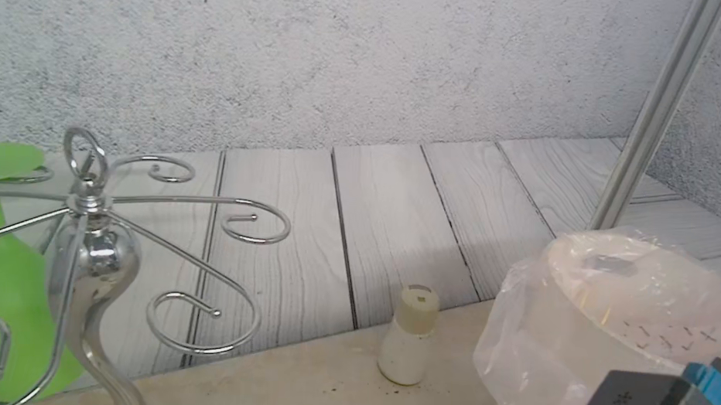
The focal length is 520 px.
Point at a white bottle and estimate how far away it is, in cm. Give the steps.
Location: (414, 336)
Edge pixels: (396, 383), (423, 285)
Span in pixels = sqrt((423 - 396)^2 + (383 - 285)^2) = 102 px
True span: about 12.0 cm
Depth = focal length * true span / span in pixels = 520 * 12.0 / 102 = 61.2 cm
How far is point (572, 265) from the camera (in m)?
0.51
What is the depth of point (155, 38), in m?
0.43
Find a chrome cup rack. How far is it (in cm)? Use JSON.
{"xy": [100, 278], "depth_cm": 30.8}
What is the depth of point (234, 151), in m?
0.52
